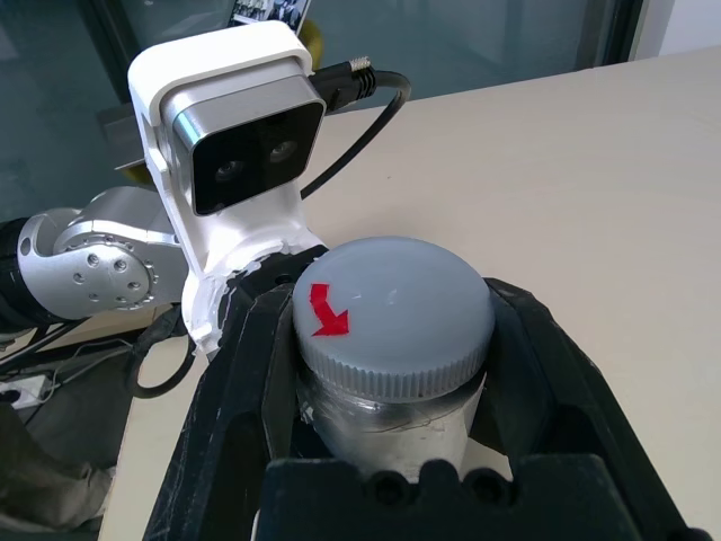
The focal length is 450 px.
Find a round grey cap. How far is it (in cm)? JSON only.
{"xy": [394, 312], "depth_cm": 11.3}
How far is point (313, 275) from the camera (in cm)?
12.4
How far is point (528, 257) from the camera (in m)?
0.367
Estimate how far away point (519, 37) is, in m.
1.144
